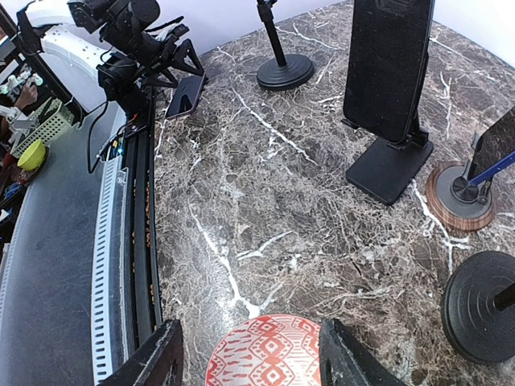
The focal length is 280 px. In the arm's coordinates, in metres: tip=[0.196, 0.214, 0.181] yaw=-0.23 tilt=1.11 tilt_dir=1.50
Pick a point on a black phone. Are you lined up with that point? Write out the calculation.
Black phone: at (390, 28)
Where the gripper would land, going straight down: (305, 352)
Gap right in the image ≈ 0.121 m
Gap up in the image ≈ 0.194 m
Image right, in the arm's axes = (cos(yaw), sin(yaw)) = (cos(-0.23), sin(-0.23)) = (0.974, -0.228)
Image up, in the arm's axes = (-sin(yaw), cos(yaw)) = (0.228, 0.974)
Move = gap right × image right + gap up × image up = 0.121 × (0.974, -0.228) + 0.194 × (0.228, 0.974) = (0.162, 0.161) m
Goal = tip + move = (0.196, 0.214) + (0.162, 0.161) = (0.358, 0.375) m
Length of the move = √(0.162² + 0.161²) = 0.228 m
Lined up (within 0.02 m)? 0.228 ≥ 0.02, so no
